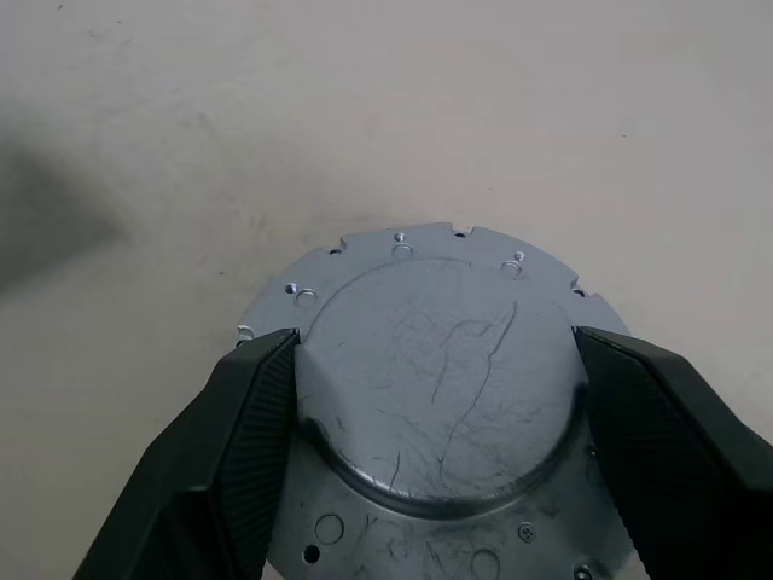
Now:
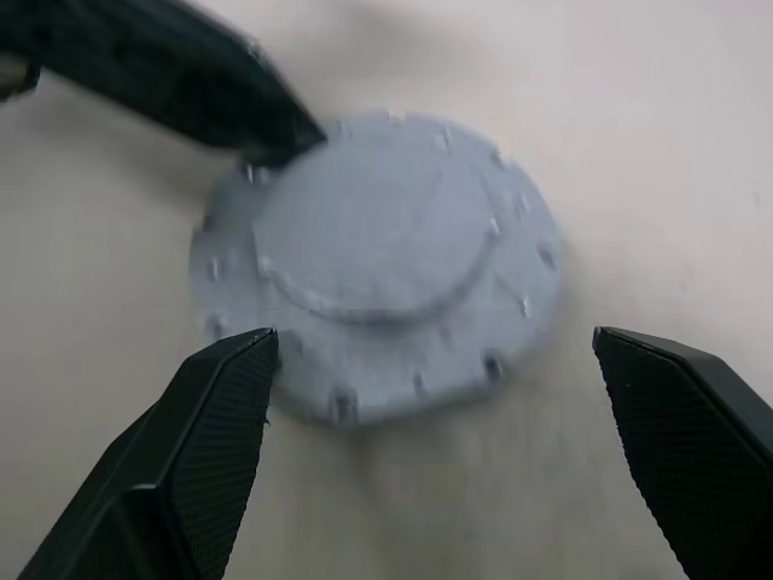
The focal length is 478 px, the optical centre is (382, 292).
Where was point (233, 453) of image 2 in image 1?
on the gripper
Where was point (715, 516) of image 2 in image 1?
on the gripper
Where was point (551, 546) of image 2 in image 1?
out of view
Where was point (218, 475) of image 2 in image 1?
on the gripper
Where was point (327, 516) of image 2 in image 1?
out of view
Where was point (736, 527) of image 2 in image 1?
on the gripper
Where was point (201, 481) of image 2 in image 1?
on the gripper
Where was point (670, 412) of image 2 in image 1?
on the gripper
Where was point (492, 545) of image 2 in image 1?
out of view
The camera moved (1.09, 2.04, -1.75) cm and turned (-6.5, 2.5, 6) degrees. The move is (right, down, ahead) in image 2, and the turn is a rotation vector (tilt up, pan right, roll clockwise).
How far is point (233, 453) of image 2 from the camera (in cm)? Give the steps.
Match in image 1: it moves with the camera, so can't triangulate
Estimated depth ≈ 7.3 cm
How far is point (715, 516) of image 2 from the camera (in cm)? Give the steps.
Match in image 1: it moves with the camera, so can't triangulate
Estimated depth ≈ 6.4 cm
